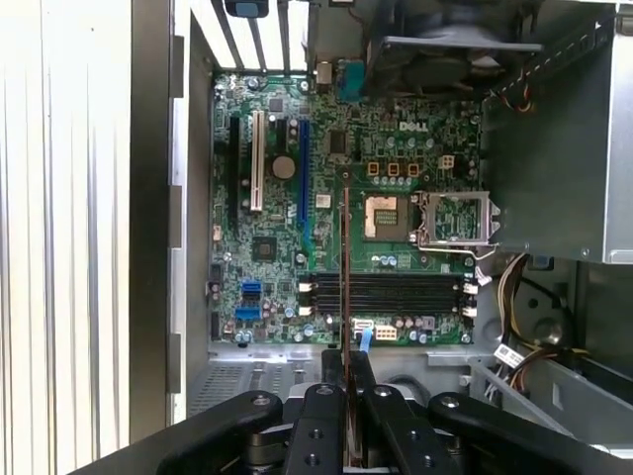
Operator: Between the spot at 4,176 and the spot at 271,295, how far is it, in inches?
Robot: Somewhere around 10.6 inches.
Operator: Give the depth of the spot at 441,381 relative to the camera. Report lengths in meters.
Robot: The camera is 0.384 meters from the spot at 441,381.
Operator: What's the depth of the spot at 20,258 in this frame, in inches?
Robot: It's about 14.4 inches away.
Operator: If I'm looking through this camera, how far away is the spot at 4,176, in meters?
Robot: Approximately 0.356 meters.
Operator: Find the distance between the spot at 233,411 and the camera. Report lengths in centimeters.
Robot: About 10.3 centimeters.
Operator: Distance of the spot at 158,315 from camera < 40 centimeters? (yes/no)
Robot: Yes
